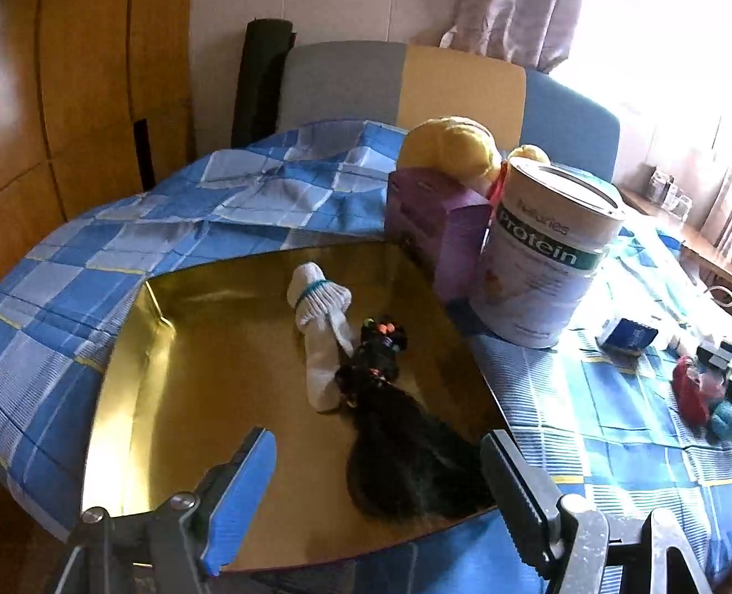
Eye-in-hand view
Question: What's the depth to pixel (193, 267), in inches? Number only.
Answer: 12.5

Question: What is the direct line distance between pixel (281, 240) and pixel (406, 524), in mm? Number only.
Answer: 378

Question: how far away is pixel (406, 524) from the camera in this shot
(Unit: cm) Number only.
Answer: 18.1

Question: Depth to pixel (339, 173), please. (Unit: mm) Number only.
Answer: 623

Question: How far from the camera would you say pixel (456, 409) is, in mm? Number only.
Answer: 246

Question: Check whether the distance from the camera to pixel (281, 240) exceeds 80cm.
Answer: no

